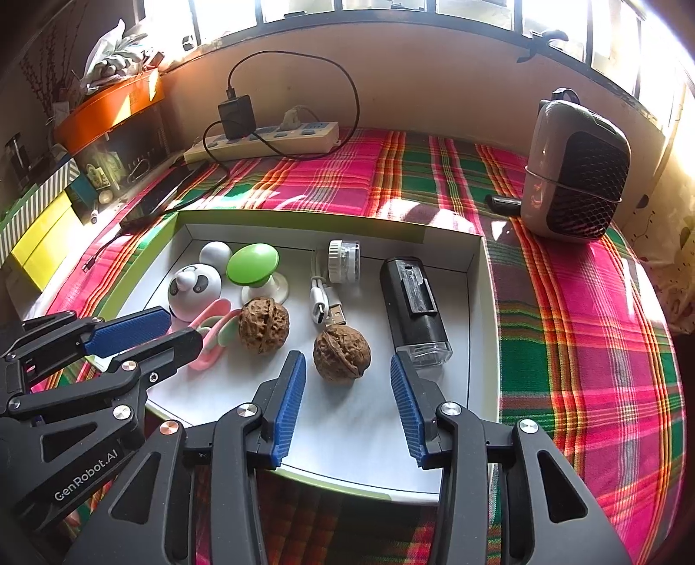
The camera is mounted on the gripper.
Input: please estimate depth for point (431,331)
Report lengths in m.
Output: Its depth is about 0.128 m.
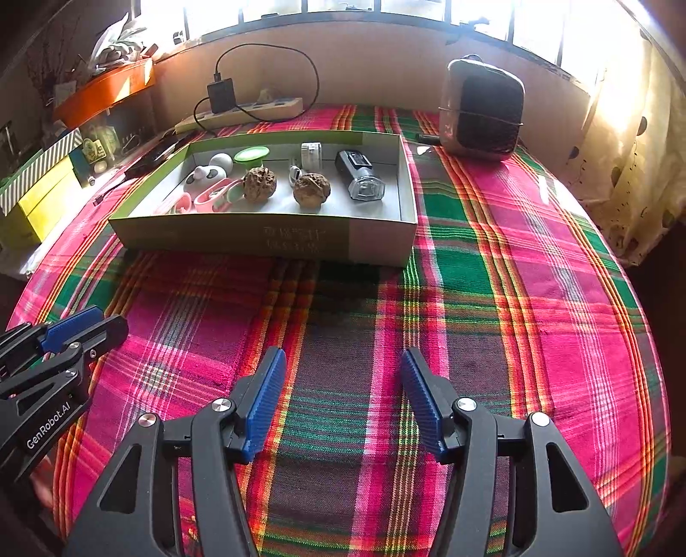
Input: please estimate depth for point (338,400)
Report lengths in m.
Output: Its depth is about 0.113 m.
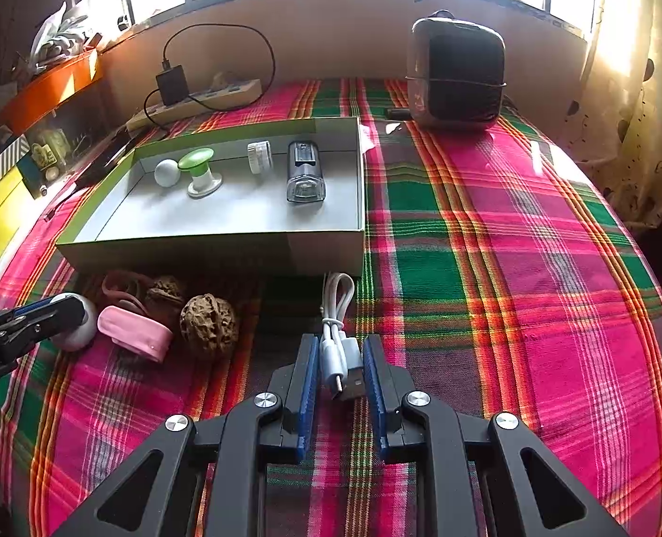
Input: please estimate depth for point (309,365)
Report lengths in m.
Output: Its depth is about 0.099 m.
